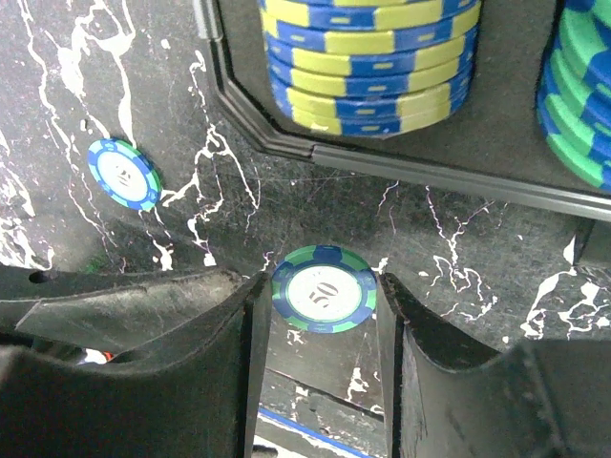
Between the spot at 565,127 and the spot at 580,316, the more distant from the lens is the spot at 580,316.
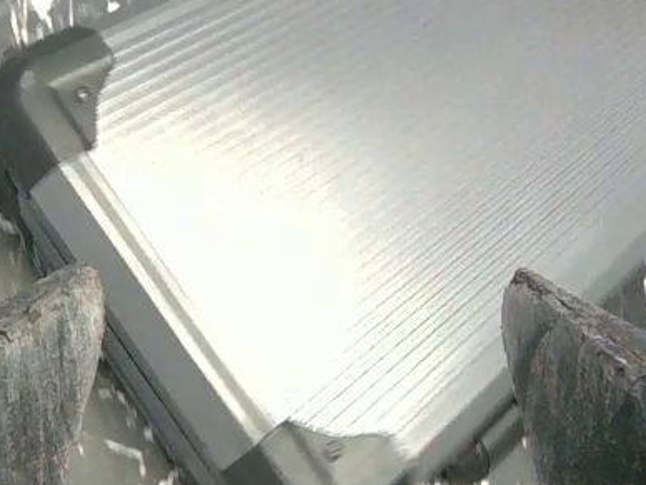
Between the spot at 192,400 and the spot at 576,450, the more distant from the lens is the spot at 192,400.
